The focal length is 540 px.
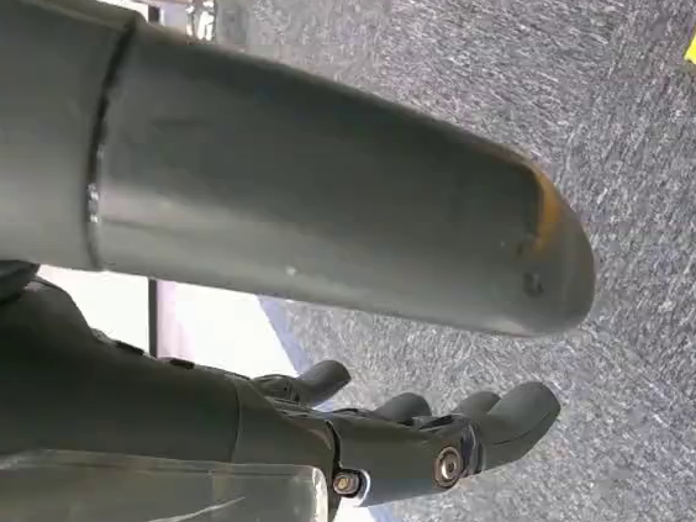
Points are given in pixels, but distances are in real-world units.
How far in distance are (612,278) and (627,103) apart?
210mm

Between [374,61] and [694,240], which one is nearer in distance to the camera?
[694,240]

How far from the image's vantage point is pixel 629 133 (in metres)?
0.589

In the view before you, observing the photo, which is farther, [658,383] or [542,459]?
[542,459]

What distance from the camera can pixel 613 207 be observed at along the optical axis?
0.619m

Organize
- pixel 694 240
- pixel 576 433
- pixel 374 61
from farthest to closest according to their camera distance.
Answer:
pixel 374 61 → pixel 576 433 → pixel 694 240

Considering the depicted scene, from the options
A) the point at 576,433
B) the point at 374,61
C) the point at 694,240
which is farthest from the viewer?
the point at 374,61

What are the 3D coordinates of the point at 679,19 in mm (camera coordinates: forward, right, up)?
(524, 347, 254)

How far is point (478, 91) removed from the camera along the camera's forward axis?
2.578ft

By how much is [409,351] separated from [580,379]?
1.316 feet

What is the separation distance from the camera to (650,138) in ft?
1.860

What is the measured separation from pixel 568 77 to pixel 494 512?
2.348 ft

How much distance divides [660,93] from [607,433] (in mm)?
432

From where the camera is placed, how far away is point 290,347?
1.567 m

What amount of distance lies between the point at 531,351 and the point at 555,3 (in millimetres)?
477

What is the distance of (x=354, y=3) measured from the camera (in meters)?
1.023

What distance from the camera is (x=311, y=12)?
1.168m

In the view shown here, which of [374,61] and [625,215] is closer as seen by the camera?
[625,215]

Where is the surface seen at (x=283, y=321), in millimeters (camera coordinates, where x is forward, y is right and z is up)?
(1581, -183, -176)

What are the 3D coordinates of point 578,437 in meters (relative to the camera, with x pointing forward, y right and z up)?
(0.716, 0.324, -0.248)

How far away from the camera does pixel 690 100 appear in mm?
525

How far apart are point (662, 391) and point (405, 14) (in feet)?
2.313

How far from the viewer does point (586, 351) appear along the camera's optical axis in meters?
0.685
